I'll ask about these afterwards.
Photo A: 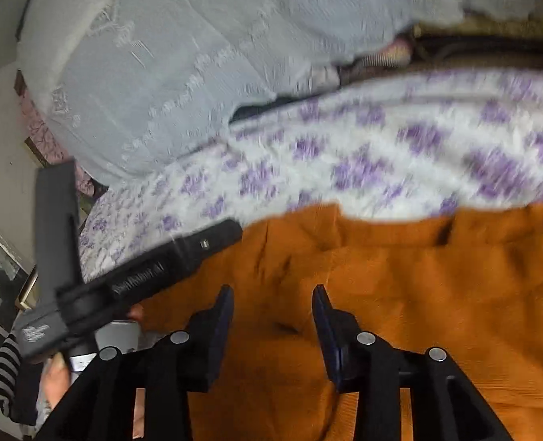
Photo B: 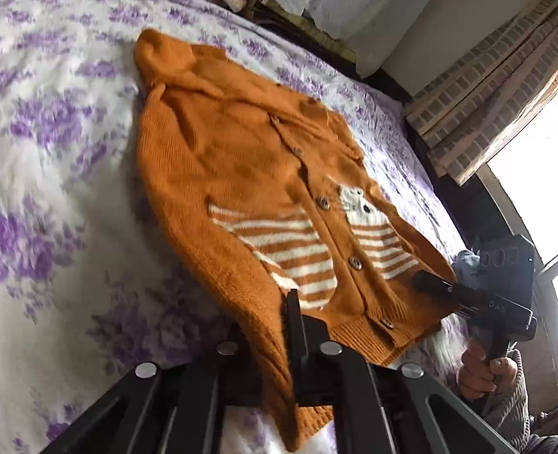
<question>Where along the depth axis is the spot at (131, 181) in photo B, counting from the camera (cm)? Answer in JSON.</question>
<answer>{"estimate_cm": 13.0}</answer>
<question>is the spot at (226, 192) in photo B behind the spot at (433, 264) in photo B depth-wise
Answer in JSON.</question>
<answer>{"estimate": false}</answer>
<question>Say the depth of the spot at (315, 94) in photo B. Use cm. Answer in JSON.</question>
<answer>{"estimate_cm": 48.6}</answer>
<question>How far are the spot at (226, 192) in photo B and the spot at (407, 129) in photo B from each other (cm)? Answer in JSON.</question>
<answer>{"estimate_cm": 80.1}</answer>
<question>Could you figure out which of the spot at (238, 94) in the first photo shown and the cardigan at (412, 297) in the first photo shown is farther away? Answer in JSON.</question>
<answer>{"estimate": "spot at (238, 94) in the first photo shown"}</answer>
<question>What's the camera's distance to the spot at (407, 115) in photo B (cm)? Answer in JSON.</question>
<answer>{"estimate_cm": 75.5}</answer>
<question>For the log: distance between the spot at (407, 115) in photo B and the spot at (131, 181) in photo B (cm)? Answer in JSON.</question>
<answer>{"estimate_cm": 88.7}</answer>
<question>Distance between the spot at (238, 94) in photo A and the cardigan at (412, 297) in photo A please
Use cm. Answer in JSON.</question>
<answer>{"estimate_cm": 57.3}</answer>
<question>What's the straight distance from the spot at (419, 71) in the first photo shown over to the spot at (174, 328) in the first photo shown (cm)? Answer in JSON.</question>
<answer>{"estimate_cm": 56.2}</answer>
